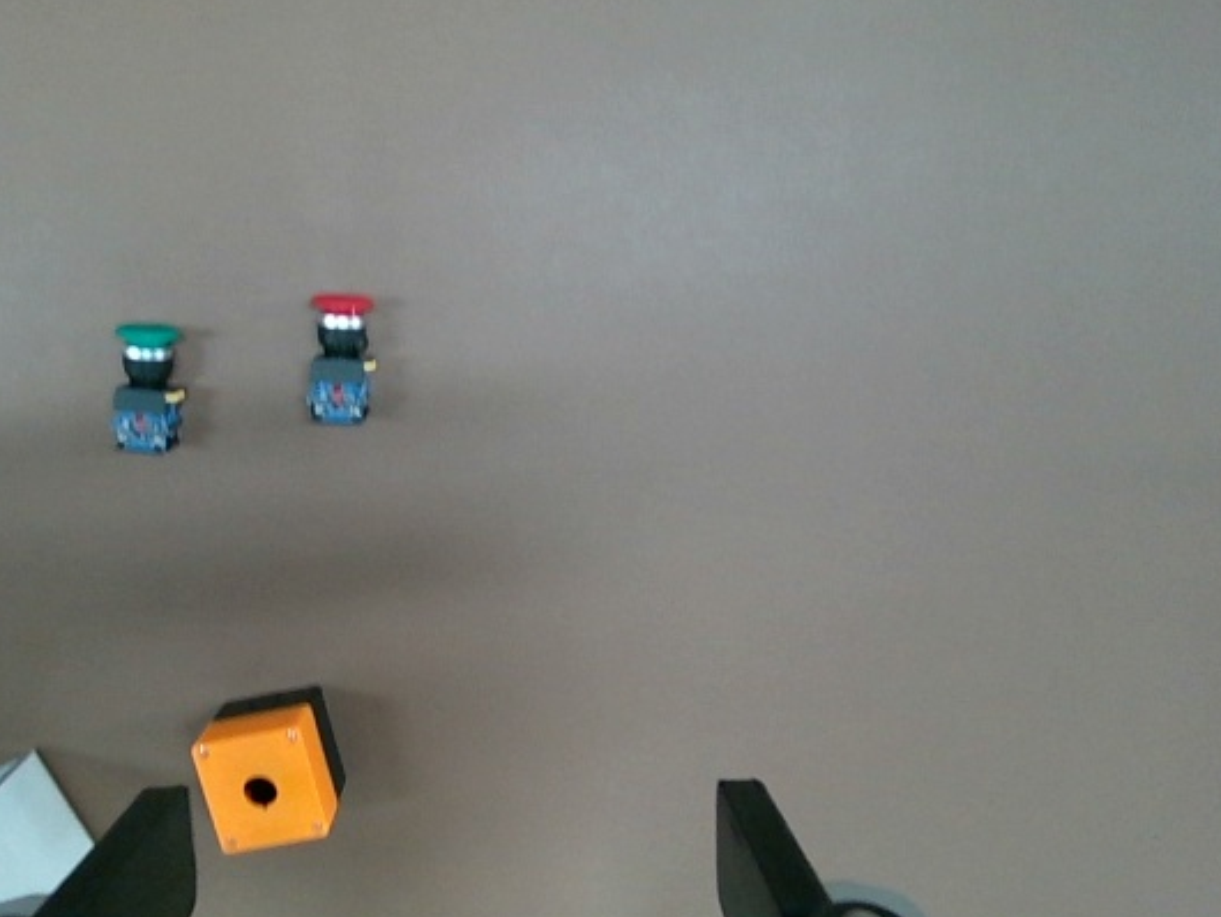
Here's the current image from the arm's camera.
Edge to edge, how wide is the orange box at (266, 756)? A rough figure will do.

About 9 centimetres

